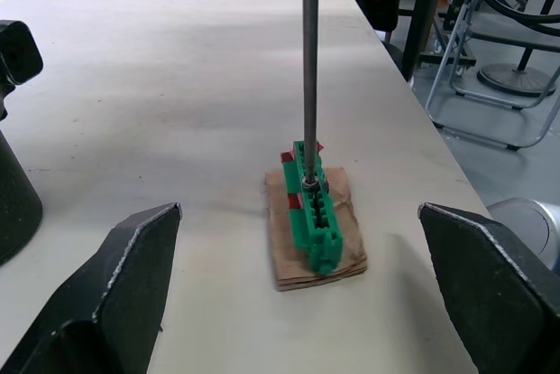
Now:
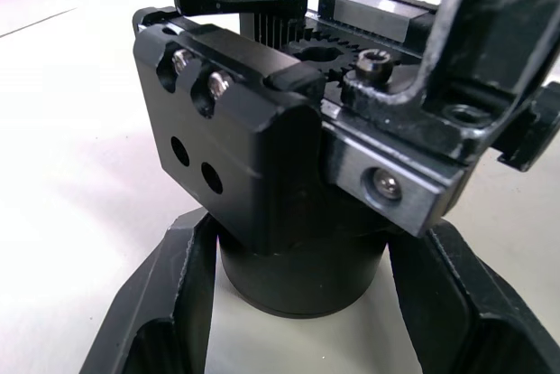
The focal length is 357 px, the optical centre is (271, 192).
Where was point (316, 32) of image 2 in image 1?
out of view
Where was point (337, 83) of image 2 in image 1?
out of view
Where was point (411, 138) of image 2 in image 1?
moved
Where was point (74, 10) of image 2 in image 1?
out of view
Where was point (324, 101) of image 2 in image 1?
out of view
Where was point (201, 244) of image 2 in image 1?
on the gripper
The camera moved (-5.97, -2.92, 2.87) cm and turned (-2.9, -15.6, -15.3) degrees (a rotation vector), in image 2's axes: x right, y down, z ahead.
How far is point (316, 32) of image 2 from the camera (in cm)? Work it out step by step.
In image 1: out of view, so can't triangulate
Depth ≈ 7.2 cm
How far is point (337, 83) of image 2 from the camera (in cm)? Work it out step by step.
In image 1: out of view, so can't triangulate
Depth ≈ 6.0 cm
